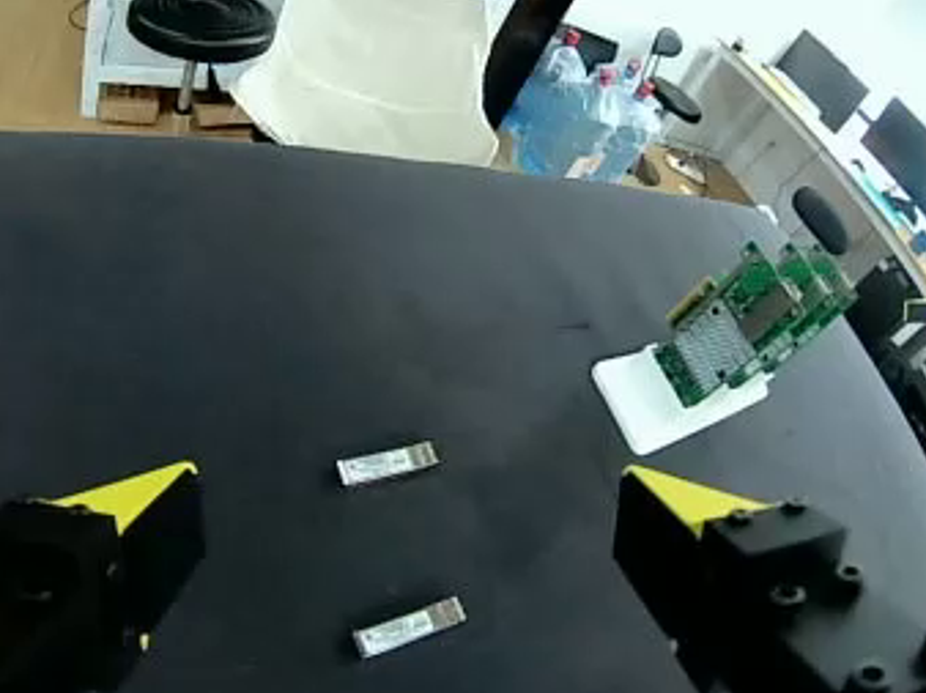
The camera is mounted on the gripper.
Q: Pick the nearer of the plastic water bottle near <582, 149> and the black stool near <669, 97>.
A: The plastic water bottle.
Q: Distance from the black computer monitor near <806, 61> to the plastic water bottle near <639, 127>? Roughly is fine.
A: 173 cm.
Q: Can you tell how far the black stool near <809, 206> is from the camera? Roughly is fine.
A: 187 cm.
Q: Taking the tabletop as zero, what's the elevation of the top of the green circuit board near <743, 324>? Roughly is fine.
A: 15 cm.
